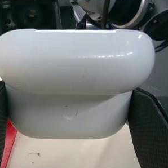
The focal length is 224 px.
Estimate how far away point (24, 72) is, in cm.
7.4
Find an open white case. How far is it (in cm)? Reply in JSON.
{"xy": [74, 86], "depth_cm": 7.5}
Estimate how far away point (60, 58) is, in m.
0.072
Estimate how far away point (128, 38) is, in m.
0.075
